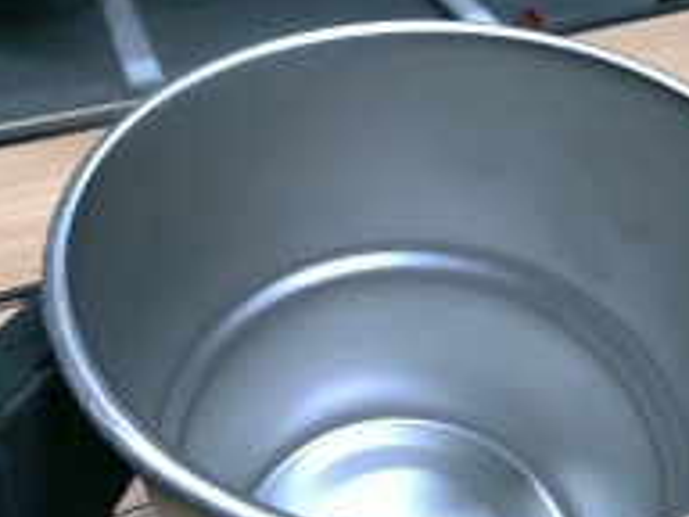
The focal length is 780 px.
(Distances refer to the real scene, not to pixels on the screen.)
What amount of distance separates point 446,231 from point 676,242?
0.102 ft

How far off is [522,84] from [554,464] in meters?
0.057

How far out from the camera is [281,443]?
0.388 ft

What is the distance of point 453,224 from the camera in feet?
0.356

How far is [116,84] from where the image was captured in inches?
61.05

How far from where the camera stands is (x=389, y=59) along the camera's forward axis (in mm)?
94

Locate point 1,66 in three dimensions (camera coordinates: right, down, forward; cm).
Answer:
(-69.5, -39.0, 157.8)

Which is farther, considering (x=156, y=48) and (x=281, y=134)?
(x=156, y=48)

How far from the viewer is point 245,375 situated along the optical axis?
0.109m

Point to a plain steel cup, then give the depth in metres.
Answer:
(450, 364), 0.121 metres

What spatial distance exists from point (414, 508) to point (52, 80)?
5.241ft

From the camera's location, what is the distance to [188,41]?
5.415 ft

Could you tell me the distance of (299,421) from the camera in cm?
11.9

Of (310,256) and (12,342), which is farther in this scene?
(310,256)

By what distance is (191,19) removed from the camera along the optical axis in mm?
1709

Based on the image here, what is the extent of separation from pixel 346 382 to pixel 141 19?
1.719m

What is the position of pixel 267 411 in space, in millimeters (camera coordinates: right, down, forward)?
(-11, 22, 114)

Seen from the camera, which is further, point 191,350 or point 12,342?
point 191,350
